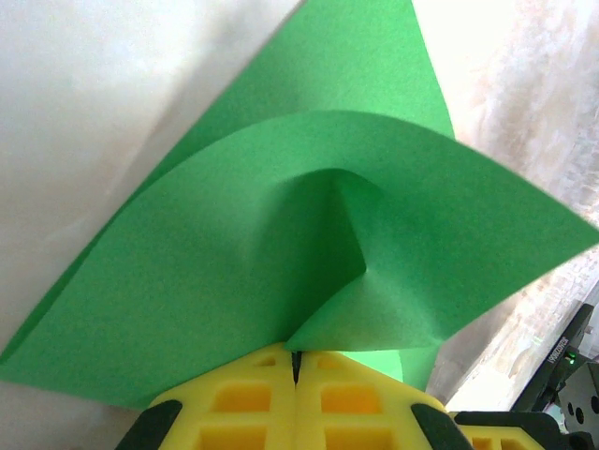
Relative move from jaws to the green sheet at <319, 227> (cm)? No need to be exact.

0cm right, then 4cm up, then 0cm forward

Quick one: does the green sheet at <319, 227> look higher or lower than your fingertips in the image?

higher

